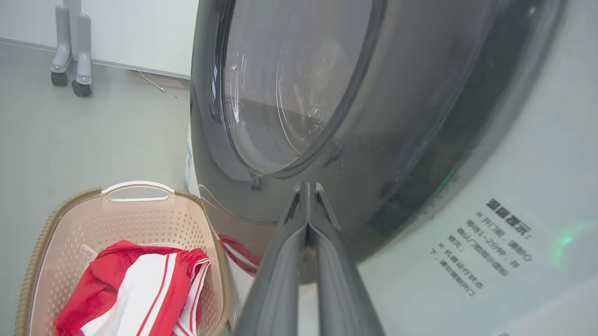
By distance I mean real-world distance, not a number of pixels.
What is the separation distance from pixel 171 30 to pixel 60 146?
598 millimetres

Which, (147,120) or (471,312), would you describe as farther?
(147,120)

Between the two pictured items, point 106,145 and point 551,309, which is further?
point 106,145

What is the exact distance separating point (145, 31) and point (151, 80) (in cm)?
21.2

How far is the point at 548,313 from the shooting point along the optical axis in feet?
0.32

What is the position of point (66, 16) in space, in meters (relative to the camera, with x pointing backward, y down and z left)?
(-0.720, -0.581, 0.791)

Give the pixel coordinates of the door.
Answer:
(374,153)

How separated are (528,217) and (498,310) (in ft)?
0.17

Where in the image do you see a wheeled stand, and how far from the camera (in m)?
[70,52], 0.781 m

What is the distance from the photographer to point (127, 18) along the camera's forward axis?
0.80 metres

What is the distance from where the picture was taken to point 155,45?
34.84 inches

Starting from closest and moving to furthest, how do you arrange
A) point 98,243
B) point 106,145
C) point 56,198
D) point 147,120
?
point 98,243 < point 56,198 < point 106,145 < point 147,120

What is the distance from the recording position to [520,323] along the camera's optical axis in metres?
0.10

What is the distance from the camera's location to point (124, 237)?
37.2 cm

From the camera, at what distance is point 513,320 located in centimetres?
10.9

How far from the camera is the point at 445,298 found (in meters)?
0.13

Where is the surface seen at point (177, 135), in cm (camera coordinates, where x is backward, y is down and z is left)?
(-83.0, -18.7, 44.1)

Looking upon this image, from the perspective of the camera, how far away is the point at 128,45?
33.40 inches

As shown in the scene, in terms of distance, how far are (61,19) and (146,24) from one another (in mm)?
267
